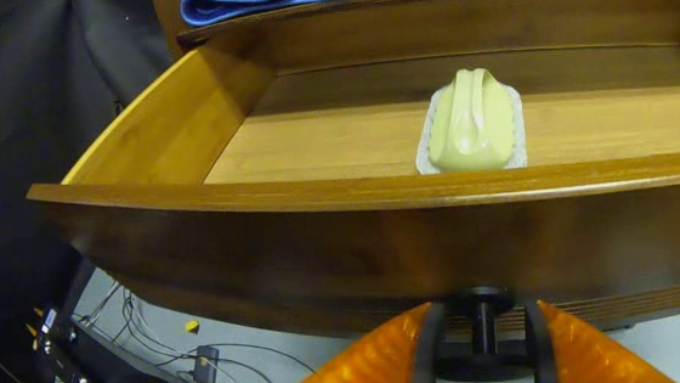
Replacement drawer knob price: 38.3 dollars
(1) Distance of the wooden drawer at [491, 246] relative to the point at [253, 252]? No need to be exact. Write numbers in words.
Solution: eighty-two millimetres
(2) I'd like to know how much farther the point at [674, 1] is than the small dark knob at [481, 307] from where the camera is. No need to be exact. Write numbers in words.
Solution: one hundred twenty-eight millimetres
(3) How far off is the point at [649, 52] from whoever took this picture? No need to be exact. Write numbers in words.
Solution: two hundred ninety-four millimetres
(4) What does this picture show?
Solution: A gripper with orange fingers is at the dark knob of an open wooden drawer that holds a pale yellow-green brush-like object.
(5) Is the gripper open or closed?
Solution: The gripper is open, with its two orange fingers apart on either side of the knob.
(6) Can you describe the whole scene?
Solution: An open wooden drawer fills much of the view, with a pale yellow-green object with a handle and a whitish underside lying inside it. Two orange gripper fingers reach in from the bottom around a dark knob on the drawer front. Cables and a small yellow object lie on the grey floor below, with dark fabric on the left and some folded blue material at the top.
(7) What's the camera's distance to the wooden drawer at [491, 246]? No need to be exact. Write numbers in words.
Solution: one hundred twelve millimetres
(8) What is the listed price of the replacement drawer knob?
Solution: 38.3 dollars
